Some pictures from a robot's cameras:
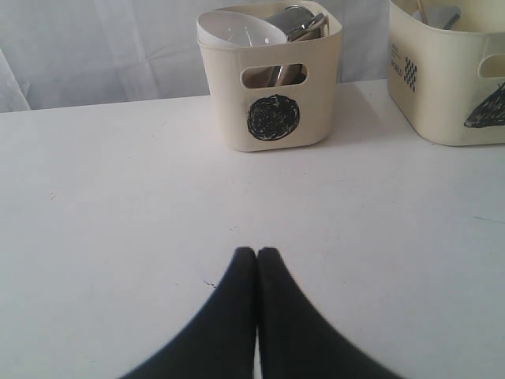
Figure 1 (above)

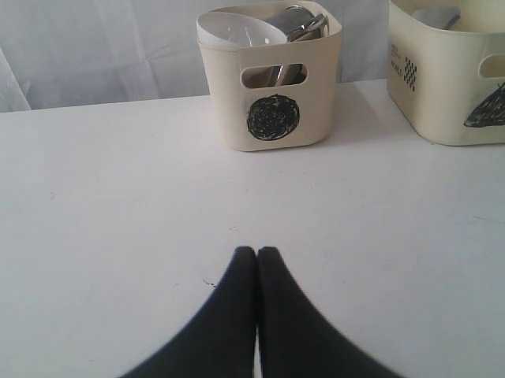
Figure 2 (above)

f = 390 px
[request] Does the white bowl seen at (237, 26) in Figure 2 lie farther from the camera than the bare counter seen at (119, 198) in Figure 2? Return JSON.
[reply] {"result": true}
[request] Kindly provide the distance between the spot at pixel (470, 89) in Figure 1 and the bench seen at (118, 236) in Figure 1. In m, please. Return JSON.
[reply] {"result_m": 0.459}
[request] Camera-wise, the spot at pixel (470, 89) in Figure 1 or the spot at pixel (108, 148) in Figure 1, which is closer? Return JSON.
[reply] {"result": "spot at pixel (470, 89) in Figure 1"}
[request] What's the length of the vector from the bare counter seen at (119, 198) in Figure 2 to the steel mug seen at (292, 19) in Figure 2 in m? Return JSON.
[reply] {"result_m": 0.359}
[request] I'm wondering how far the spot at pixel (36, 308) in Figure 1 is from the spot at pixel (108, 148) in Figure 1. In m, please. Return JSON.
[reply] {"result_m": 0.312}
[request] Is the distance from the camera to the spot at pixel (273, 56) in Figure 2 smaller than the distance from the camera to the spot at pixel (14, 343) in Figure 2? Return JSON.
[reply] {"result": false}
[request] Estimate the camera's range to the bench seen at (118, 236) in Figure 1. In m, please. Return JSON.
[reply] {"result_m": 0.436}
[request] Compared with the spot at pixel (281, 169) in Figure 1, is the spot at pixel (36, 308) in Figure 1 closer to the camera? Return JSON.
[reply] {"result": true}
